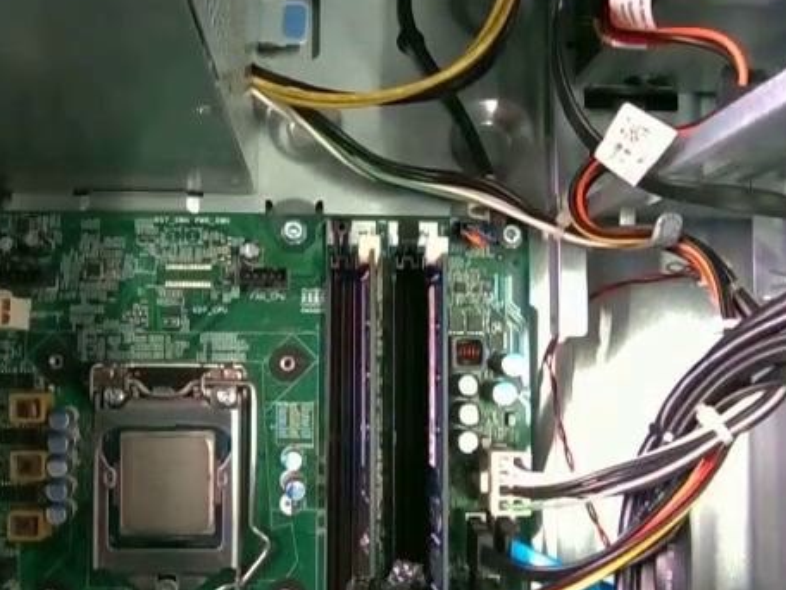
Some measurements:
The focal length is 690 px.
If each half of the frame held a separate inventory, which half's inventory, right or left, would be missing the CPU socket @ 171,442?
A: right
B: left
A
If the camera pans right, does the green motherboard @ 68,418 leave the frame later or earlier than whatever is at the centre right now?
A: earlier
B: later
A
